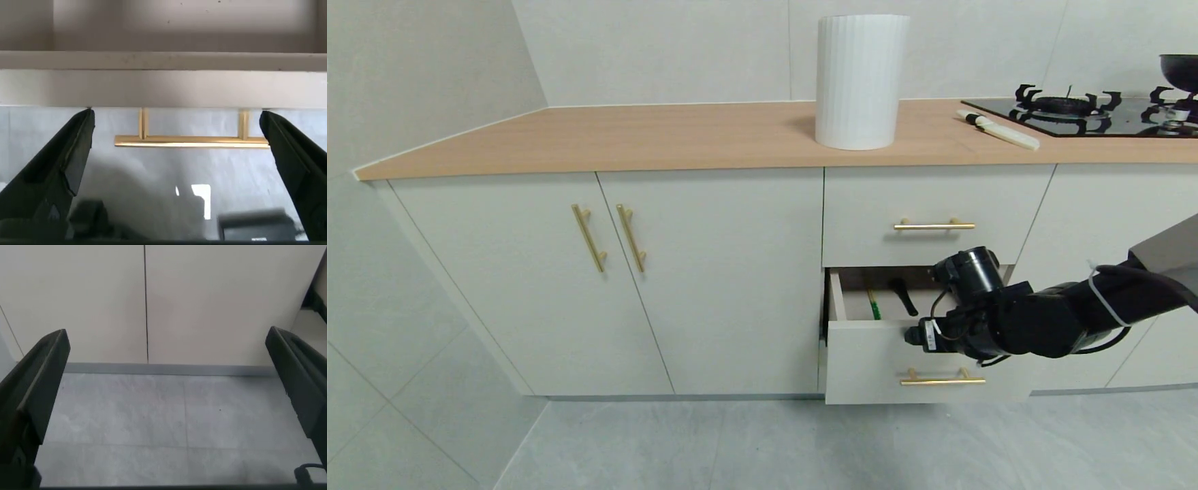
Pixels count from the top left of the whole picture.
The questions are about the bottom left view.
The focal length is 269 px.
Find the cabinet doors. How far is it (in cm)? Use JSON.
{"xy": [150, 271], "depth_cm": 66.5}
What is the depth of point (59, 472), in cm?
75.8
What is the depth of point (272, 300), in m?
0.713
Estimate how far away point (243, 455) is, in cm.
79.1
